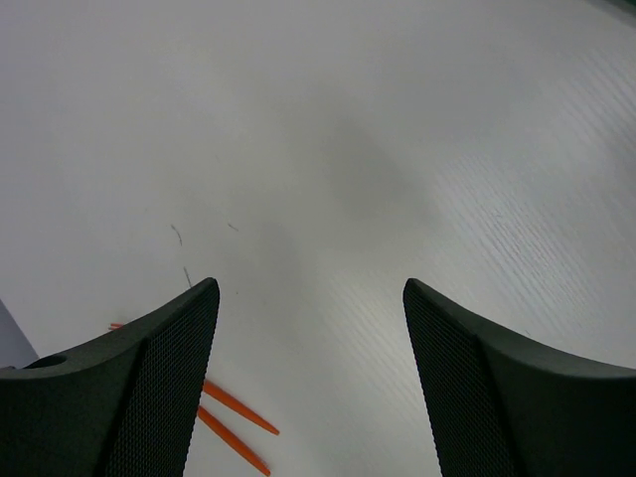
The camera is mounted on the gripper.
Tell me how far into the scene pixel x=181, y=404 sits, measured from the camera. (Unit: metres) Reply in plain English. Approximately 0.106 m.
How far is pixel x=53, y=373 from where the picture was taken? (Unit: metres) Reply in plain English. I'd say 0.060 m.
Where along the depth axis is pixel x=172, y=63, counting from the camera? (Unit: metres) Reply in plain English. The camera is 0.319 m from pixel x=172, y=63.
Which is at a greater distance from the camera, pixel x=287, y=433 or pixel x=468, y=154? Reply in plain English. That would be pixel x=287, y=433.
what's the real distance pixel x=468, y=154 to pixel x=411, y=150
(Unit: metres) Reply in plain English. ~0.039 m
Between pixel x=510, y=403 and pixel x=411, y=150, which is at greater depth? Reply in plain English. That would be pixel x=411, y=150.
